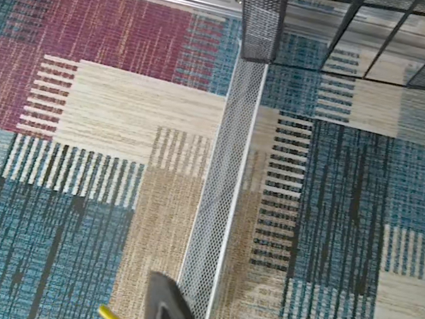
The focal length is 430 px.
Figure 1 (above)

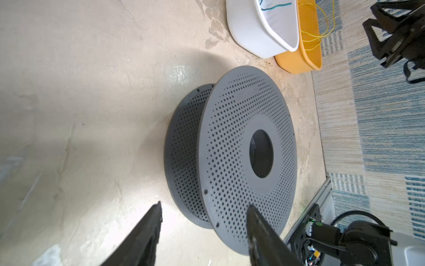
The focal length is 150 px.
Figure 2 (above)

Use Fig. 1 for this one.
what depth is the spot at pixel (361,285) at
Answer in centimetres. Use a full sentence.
The spot at pixel (361,285) sits 64.3 centimetres from the camera.
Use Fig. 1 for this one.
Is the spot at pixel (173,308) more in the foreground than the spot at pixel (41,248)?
Yep
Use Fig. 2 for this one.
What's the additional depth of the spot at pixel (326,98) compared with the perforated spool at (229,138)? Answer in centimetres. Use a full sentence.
Relative to the perforated spool at (229,138), the spot at pixel (326,98) is further back by 44.6 centimetres.
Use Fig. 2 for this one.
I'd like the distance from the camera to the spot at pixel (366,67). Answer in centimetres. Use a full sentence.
The distance from the camera to the spot at pixel (366,67) is 50.1 centimetres.
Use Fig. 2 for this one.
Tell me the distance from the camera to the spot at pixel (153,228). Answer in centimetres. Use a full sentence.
The distance from the camera to the spot at pixel (153,228) is 7.4 centimetres.
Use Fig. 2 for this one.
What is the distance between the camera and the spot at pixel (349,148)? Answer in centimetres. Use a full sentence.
The camera sees the spot at pixel (349,148) at a depth of 55.3 centimetres.
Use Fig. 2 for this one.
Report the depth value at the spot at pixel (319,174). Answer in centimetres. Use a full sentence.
The depth at the spot at pixel (319,174) is 52.8 centimetres.
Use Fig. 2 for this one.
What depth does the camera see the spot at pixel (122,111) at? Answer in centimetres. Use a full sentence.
Measured from the camera, the spot at pixel (122,111) is 14.9 centimetres away.
